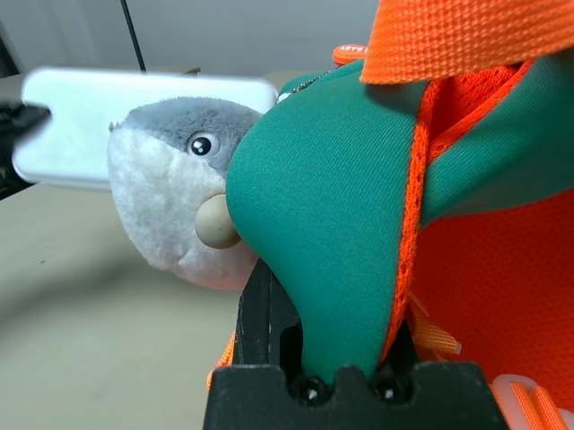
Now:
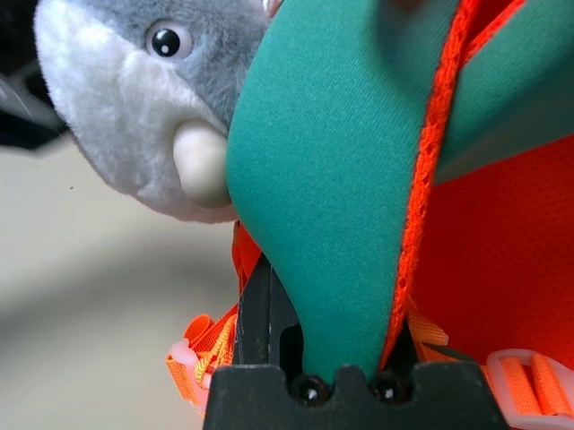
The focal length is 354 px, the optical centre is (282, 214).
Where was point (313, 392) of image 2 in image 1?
on the gripper
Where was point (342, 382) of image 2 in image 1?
on the gripper
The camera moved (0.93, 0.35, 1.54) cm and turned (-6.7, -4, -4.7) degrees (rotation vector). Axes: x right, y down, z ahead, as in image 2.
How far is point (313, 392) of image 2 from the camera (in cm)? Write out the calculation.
Match in image 1: it moves with the camera, so can't triangulate
Depth ≈ 6.5 cm
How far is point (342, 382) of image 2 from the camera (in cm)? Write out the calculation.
Match in image 1: it moves with the camera, so can't triangulate
Depth ≈ 6.1 cm
